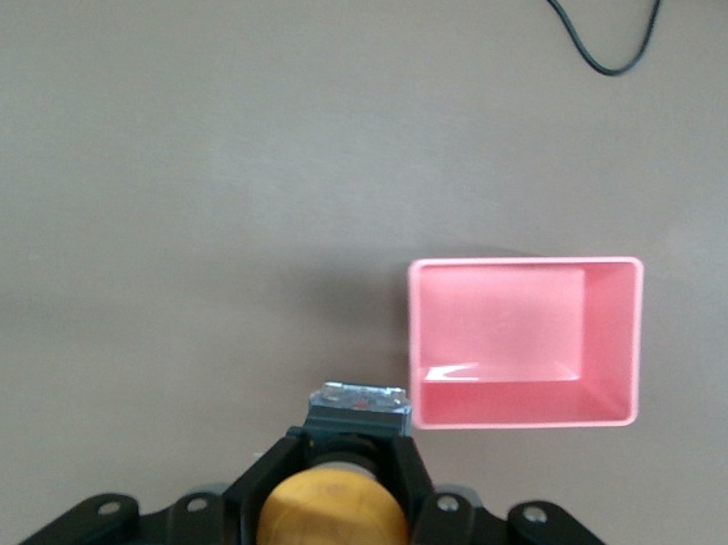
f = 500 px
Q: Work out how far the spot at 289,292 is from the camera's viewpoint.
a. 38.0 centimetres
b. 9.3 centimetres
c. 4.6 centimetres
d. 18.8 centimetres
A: a.
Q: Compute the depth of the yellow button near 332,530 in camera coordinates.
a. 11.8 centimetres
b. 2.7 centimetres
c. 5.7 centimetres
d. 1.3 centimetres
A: a.
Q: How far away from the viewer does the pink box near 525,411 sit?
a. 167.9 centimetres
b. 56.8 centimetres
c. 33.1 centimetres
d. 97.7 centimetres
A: c.
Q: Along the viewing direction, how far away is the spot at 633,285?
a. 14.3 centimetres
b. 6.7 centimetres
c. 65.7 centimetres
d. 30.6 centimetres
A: d.
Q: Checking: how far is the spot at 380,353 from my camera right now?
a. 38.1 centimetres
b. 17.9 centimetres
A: a.
